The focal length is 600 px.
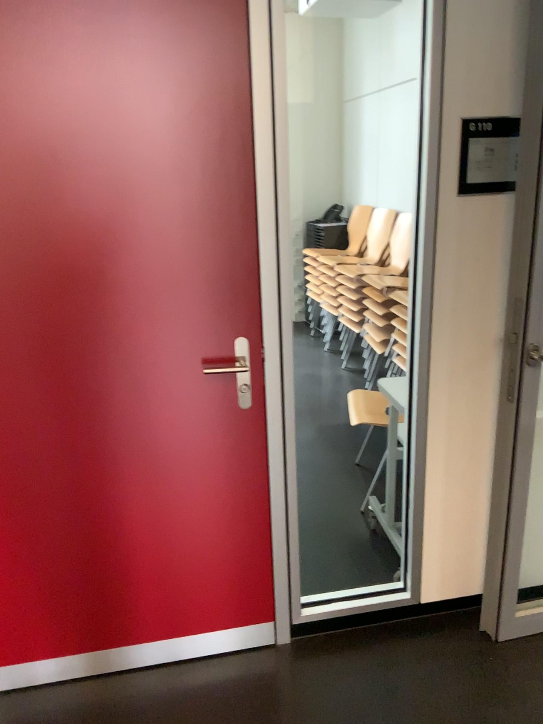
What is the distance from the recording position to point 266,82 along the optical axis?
1.58 meters

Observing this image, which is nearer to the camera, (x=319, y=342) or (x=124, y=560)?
(x=124, y=560)

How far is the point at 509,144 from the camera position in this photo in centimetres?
174

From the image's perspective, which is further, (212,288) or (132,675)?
(132,675)

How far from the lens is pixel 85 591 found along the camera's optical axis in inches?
75.6

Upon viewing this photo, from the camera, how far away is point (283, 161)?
66.1 inches

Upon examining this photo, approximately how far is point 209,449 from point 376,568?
1047mm

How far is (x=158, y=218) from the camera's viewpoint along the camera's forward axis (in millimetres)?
1632

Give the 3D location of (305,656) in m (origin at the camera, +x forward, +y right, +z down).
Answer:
(2.05, 0.12, 1.03)

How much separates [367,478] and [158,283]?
1.83 m

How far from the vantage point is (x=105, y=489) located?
1.84 meters

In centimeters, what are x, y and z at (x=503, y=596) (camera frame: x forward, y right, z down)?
(204, 79, 82)

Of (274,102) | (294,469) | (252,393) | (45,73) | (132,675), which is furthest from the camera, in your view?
(294,469)

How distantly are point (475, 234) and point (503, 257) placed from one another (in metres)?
0.12

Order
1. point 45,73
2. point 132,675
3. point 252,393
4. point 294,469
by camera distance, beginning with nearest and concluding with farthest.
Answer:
point 45,73 → point 252,393 → point 132,675 → point 294,469

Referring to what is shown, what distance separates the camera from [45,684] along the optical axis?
1968 millimetres

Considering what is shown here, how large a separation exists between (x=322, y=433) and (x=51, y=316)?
90.2 inches

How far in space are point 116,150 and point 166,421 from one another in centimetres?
78

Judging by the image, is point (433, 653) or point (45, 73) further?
point (433, 653)

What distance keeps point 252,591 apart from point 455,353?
1.05m

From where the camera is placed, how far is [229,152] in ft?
5.35

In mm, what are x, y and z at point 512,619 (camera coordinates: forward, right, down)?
(2072, 830, 911)

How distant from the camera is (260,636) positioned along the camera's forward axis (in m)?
2.10
